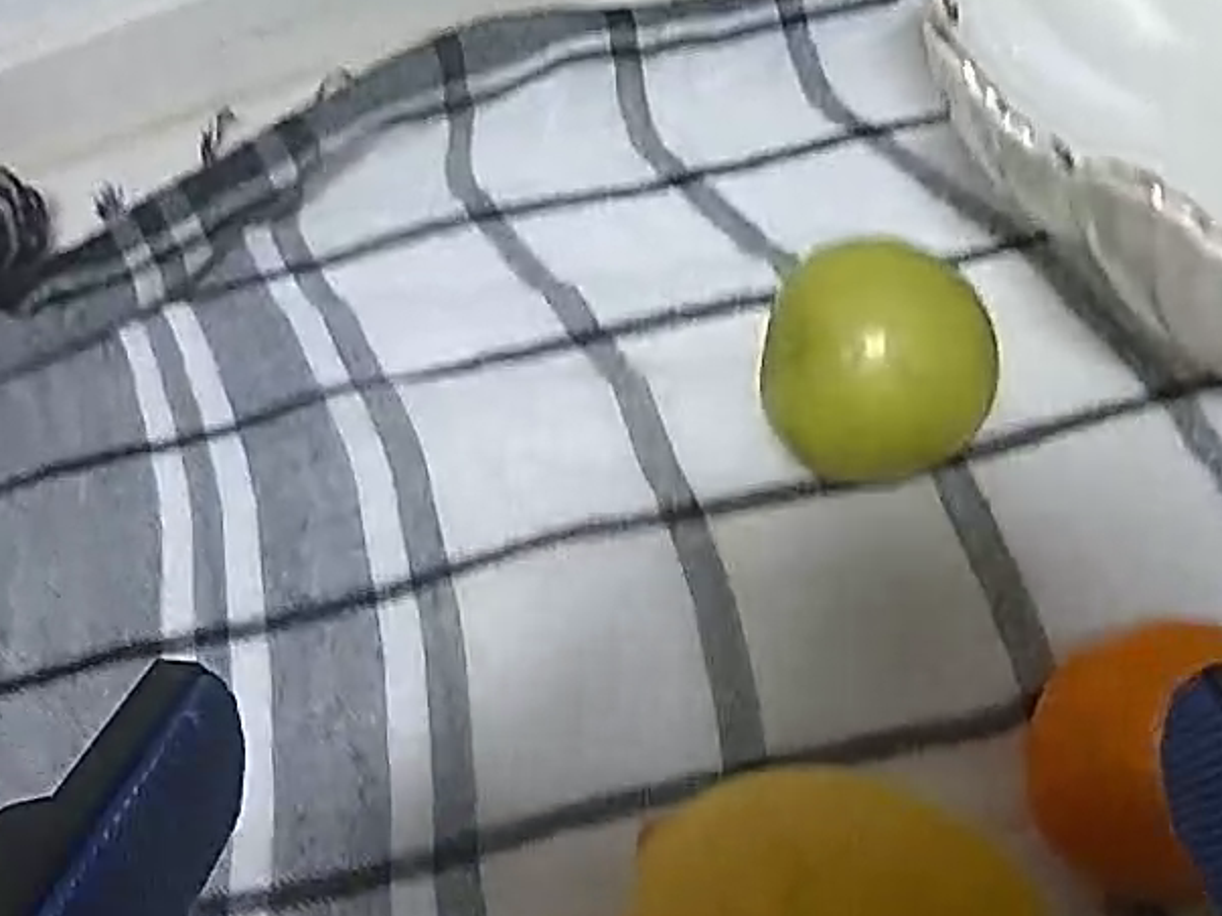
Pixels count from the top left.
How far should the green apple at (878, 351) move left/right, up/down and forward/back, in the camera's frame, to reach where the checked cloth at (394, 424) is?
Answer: Left 4 inches / down 1 inch / forward 2 inches.
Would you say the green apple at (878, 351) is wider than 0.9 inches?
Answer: Yep.
